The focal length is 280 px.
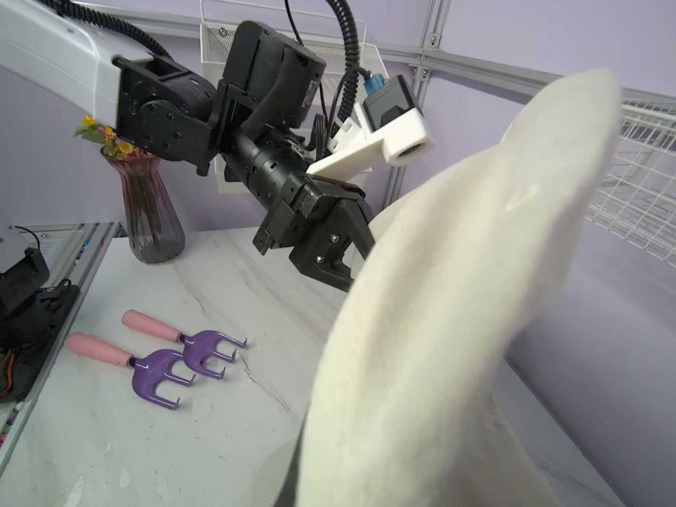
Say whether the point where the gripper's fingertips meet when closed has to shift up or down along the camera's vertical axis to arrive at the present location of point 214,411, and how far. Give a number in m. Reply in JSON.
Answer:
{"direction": "down", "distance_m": 0.154}

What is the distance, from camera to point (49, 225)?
0.631 metres

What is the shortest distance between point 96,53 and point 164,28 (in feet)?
1.259

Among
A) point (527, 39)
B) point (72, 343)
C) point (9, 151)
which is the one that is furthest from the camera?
point (9, 151)

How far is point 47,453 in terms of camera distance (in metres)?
0.327

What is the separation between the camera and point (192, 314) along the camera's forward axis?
0.504 meters

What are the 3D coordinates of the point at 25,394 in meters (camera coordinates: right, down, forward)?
(-0.420, 0.176, 0.369)

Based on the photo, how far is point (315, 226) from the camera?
0.214 meters

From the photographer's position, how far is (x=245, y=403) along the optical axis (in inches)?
15.85

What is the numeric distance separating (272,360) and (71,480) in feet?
0.836

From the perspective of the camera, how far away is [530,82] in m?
0.437

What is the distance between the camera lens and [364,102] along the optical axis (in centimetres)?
19.1

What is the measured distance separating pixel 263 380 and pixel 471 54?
0.667m

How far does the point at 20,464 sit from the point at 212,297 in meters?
0.294

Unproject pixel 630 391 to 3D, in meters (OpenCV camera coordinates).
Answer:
(0.375, 0.165, 0.383)

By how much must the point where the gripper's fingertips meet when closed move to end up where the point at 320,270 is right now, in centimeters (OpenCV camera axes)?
(-1.1, -3.7, 12.6)

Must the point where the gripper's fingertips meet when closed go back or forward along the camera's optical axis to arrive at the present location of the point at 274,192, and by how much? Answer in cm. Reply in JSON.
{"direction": "forward", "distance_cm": 13.0}

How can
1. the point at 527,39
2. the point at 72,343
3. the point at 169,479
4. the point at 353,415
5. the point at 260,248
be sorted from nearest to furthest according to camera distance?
the point at 353,415, the point at 260,248, the point at 169,479, the point at 72,343, the point at 527,39

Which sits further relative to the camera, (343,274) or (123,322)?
(123,322)

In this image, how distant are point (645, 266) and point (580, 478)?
0.268m

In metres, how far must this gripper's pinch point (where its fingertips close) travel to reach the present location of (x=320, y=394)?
0.019

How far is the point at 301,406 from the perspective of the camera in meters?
0.412

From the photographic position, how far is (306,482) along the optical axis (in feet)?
0.201

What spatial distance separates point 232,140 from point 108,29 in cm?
13.5

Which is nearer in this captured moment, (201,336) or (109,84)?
(109,84)

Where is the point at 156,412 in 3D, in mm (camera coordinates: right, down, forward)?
(-244, 199, 377)

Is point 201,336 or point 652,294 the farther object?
point 201,336
